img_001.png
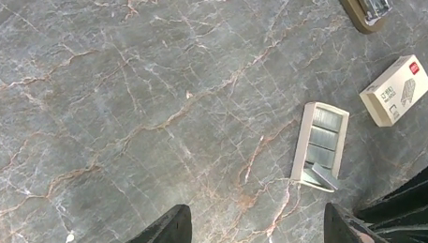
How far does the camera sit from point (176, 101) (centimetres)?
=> 25.2 cm
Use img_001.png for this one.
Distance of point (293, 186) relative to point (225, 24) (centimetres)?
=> 11.7 cm
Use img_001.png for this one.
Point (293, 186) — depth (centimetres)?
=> 27.5 cm
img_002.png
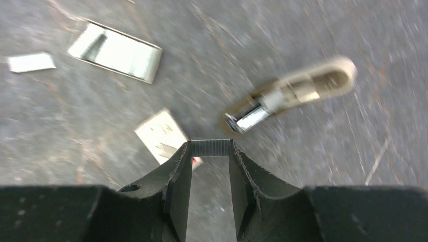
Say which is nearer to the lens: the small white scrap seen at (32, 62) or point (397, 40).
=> the small white scrap seen at (32, 62)
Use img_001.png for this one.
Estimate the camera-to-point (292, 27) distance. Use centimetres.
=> 28.5 cm
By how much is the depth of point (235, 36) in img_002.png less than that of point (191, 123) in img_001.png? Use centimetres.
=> 6.1 cm
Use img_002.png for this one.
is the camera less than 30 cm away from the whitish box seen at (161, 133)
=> yes
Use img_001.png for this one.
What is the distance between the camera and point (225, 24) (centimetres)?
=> 26.8 cm
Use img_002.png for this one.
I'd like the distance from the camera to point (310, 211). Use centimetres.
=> 3.3 cm
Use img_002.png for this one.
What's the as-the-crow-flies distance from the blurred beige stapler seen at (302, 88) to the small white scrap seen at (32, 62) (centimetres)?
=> 20.7 cm
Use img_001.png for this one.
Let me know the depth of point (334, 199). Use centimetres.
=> 28.6 cm
